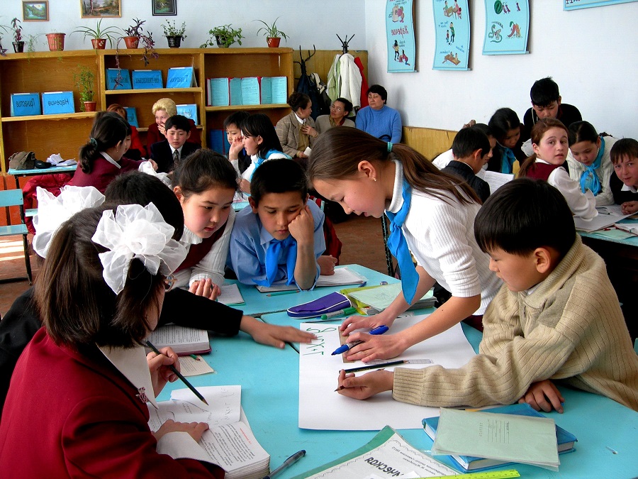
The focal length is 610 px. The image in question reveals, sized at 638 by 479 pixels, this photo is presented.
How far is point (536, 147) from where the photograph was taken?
3.27m

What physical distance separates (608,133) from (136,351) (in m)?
4.02

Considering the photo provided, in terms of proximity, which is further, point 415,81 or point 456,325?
point 415,81

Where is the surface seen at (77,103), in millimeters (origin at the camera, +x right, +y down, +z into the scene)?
(-2513, -1417, 6367)

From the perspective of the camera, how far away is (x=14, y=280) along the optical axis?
446 cm

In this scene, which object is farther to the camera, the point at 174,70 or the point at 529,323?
the point at 174,70

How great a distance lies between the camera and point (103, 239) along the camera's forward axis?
86cm

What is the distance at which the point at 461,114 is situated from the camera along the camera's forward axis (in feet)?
19.2

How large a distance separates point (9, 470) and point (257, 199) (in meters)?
1.37

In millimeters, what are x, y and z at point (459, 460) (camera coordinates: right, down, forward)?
(232, 364, 1007)

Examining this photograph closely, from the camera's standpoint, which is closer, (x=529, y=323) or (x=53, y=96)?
(x=529, y=323)

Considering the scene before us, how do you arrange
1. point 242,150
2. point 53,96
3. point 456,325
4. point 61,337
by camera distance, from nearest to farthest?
1. point 61,337
2. point 456,325
3. point 242,150
4. point 53,96

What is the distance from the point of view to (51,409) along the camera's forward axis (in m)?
0.85

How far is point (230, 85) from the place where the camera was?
22.3 feet

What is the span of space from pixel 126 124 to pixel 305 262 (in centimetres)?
245

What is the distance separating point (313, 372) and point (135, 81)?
18.8 ft

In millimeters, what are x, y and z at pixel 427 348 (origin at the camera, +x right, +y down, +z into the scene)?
(268, 267, 1506)

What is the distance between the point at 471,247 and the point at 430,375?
1.51ft

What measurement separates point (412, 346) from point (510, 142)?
3.16 m

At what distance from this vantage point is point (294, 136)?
6.59 m

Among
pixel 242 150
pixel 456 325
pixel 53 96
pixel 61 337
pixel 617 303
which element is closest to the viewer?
pixel 61 337

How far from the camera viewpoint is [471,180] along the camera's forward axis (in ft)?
10.2

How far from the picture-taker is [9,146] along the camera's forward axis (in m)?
6.26
